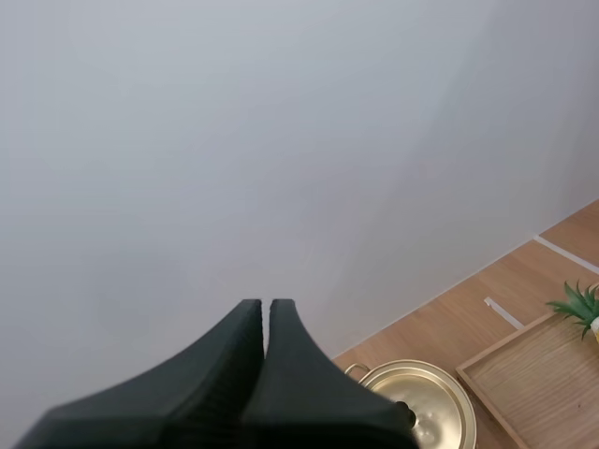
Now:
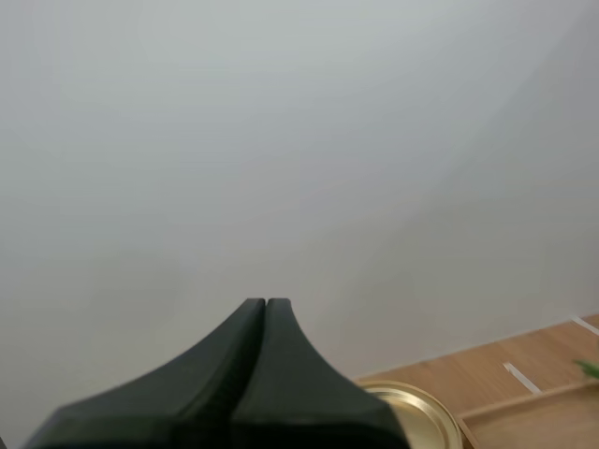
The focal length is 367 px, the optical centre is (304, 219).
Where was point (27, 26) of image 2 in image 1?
out of view
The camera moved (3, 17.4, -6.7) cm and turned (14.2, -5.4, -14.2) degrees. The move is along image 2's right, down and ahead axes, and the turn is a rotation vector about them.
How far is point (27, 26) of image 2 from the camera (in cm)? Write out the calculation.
Match in image 1: out of view, so can't triangulate
Depth ≈ 33.3 cm
